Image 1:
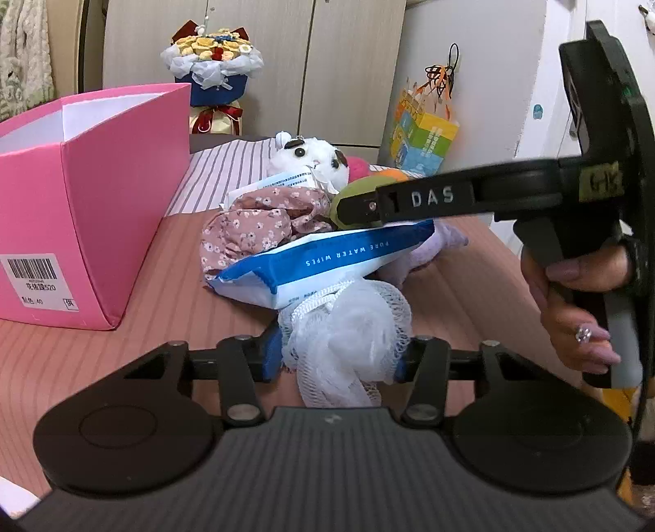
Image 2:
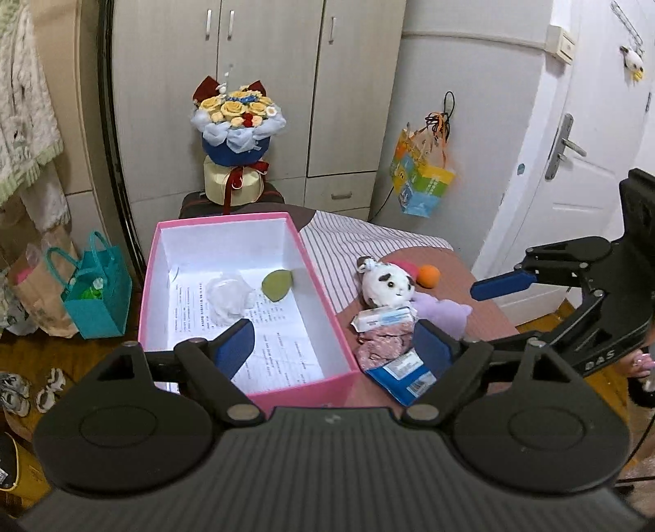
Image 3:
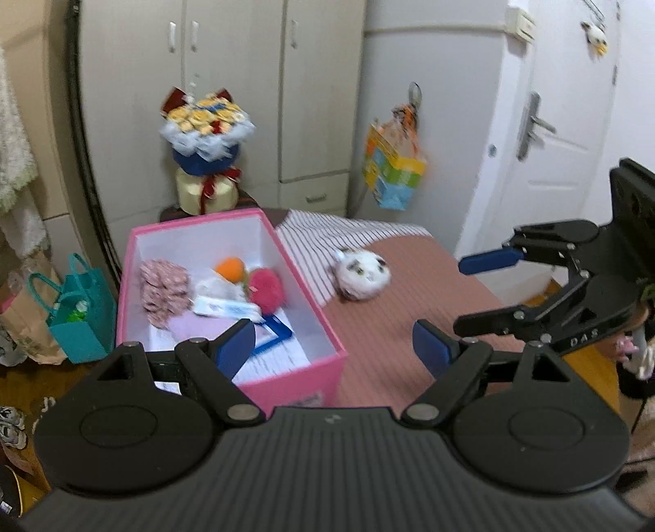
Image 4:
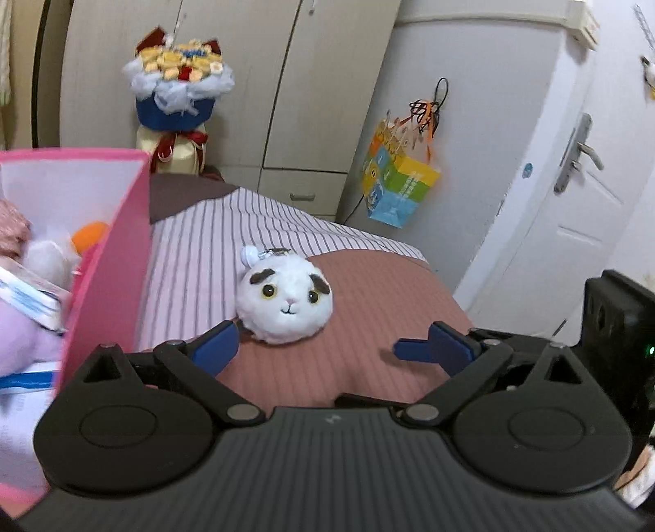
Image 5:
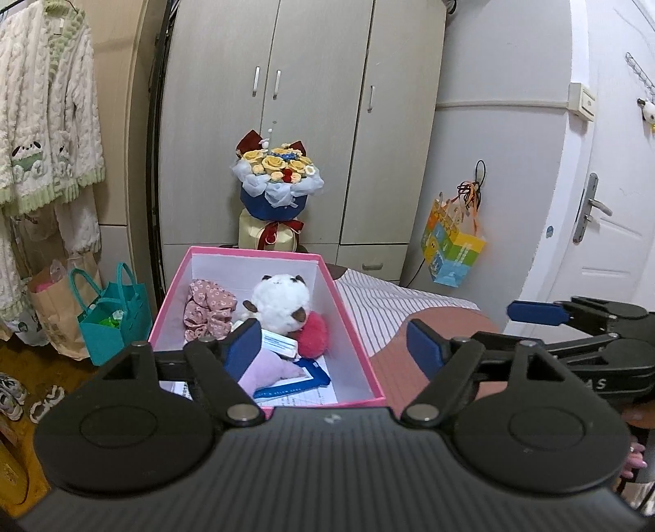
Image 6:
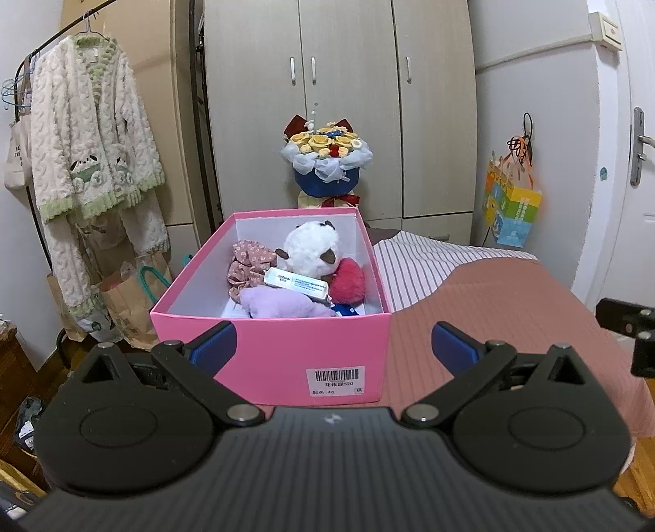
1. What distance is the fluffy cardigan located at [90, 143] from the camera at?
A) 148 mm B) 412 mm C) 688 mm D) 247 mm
C) 688 mm
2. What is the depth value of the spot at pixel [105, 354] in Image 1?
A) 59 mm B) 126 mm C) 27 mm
B) 126 mm
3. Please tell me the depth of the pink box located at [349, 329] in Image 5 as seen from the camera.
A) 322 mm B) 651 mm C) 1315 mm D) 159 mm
A) 322 mm
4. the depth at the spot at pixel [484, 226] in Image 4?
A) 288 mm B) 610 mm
B) 610 mm
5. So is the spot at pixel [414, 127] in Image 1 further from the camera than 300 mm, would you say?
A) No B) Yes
B) Yes
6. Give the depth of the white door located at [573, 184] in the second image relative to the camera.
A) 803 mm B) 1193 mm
A) 803 mm
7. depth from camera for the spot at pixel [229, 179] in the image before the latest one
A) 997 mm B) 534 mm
A) 997 mm
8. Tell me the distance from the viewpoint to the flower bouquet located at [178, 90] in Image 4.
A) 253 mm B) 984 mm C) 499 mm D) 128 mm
C) 499 mm
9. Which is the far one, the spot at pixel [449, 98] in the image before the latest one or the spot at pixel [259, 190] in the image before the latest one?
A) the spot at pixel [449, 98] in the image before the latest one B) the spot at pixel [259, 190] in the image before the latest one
A) the spot at pixel [449, 98] in the image before the latest one
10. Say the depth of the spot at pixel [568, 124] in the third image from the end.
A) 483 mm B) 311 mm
A) 483 mm
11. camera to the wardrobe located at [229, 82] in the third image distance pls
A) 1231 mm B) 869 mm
B) 869 mm
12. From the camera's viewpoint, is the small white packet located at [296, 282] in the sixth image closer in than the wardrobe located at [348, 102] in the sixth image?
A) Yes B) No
A) Yes
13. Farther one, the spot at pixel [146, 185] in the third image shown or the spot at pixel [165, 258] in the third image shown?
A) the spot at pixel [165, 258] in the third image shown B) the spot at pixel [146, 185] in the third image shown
B) the spot at pixel [146, 185] in the third image shown
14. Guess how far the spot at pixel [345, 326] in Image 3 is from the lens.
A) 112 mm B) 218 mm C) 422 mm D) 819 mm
C) 422 mm
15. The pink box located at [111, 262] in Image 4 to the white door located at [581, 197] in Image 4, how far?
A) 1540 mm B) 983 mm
B) 983 mm
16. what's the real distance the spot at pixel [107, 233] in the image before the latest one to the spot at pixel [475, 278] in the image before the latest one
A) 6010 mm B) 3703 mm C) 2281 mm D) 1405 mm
D) 1405 mm
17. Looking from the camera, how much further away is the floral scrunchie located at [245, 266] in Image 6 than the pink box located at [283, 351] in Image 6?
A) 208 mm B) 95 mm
A) 208 mm
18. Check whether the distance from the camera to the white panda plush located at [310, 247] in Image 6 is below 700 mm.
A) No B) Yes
B) Yes
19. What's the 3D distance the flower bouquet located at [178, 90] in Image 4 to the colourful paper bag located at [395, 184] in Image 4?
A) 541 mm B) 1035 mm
A) 541 mm
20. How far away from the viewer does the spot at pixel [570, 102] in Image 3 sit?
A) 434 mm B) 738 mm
B) 738 mm
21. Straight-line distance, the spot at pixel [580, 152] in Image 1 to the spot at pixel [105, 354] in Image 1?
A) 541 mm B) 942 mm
B) 942 mm
